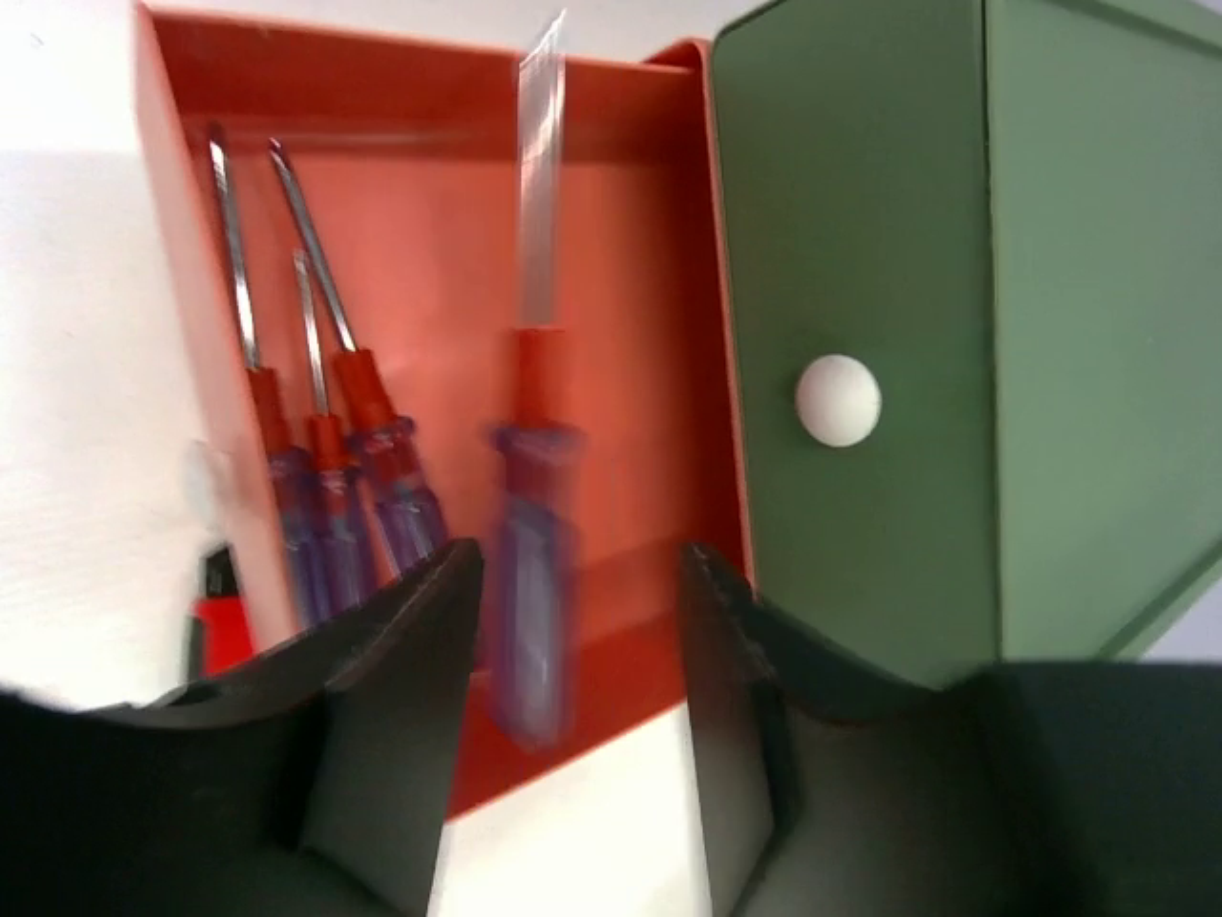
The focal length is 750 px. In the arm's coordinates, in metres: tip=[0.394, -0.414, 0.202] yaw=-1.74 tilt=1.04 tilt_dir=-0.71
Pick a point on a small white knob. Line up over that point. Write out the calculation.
Small white knob: at (837, 390)
Spot straight below the gripper: (524, 544)
Gap right in the image ≈ 0.060 m
Gap up in the image ≈ 0.034 m
Image right, in the arm's axes = (cos(yaw), sin(yaw)) = (cos(-1.74), sin(-1.74)) = (-0.168, -0.986)
Image up, in the arm's axes = (-sin(yaw), cos(yaw)) = (0.986, -0.168)
Move = gap right * image right + gap up * image up = 0.060 * (-0.168, -0.986) + 0.034 * (0.986, -0.168) = (0.023, -0.065) m
Goal = tip + move = (0.394, -0.414) + (0.023, -0.065) = (0.417, -0.479) m
Distance to move = sqrt(0.023^2 + (-0.065)^2) = 0.069 m
Already lined up (within 0.02 m)? 0.069 >= 0.02, so no
